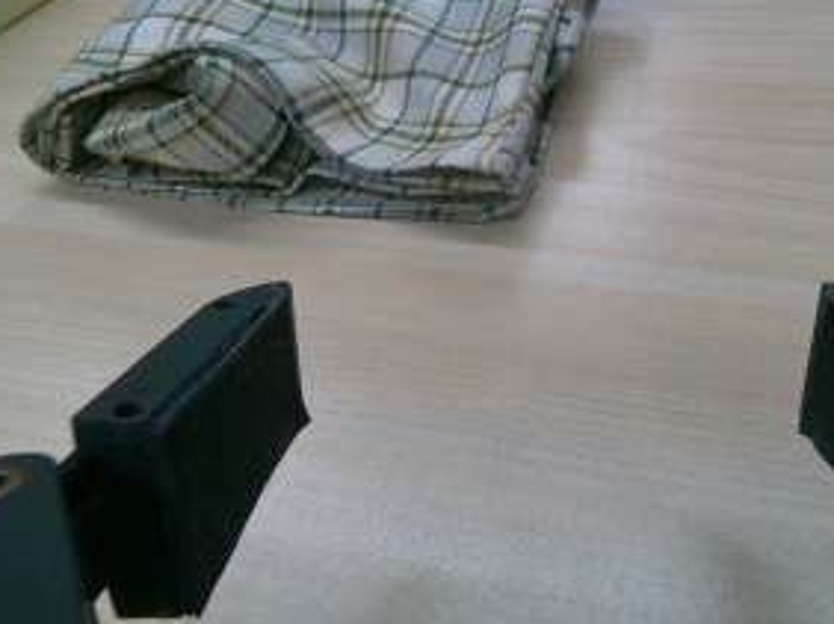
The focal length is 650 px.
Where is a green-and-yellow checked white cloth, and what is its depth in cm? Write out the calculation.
Location: (320, 72)
Edges: (66, 68), (569, 68)
Span in pixels = 569 - 66 = 503 px
Actual span ≈ 15.7 cm
Distance from the camera = focal length × actual span / span in pixels = 650 × 15.7 / 503 = 20.3 cm
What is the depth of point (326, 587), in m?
0.118
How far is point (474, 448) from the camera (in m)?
0.135
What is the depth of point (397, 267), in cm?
17.4
